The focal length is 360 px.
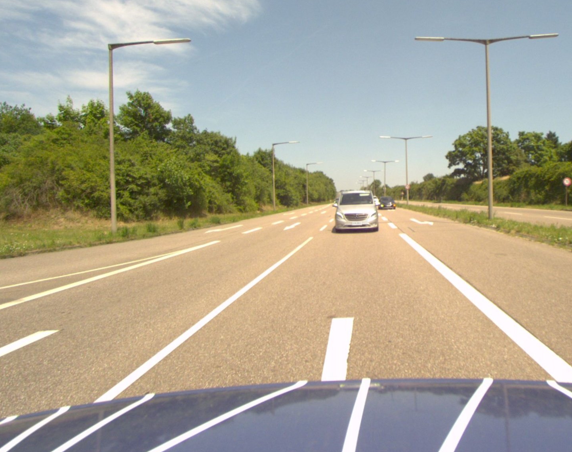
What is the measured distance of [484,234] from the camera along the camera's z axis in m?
12.9

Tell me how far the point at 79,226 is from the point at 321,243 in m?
15.4

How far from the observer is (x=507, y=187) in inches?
1639

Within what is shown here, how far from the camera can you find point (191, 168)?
28811 millimetres

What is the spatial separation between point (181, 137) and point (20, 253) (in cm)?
1923

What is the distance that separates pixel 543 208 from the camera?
26308 mm

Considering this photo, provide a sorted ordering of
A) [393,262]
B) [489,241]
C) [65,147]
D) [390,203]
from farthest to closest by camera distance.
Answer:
[390,203] > [65,147] > [489,241] > [393,262]

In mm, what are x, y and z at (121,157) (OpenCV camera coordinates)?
(-9869, -4379, 25331)

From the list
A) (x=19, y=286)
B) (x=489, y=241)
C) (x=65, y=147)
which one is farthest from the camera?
(x=65, y=147)

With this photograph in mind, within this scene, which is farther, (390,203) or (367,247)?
(390,203)

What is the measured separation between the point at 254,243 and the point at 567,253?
10482 millimetres

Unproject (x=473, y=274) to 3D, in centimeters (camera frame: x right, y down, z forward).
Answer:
(388, 103, 686)

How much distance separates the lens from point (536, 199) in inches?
1311

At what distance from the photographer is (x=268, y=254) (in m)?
11.5

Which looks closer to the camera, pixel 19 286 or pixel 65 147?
pixel 19 286

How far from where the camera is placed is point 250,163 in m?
47.3

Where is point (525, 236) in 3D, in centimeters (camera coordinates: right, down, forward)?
(810, 42, 1083)

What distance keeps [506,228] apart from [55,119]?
31512 millimetres

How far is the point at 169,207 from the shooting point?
92.7 feet

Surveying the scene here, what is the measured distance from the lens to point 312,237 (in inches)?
613

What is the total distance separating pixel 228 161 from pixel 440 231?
26.8m

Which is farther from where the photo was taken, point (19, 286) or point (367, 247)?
point (367, 247)

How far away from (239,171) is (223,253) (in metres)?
27.0
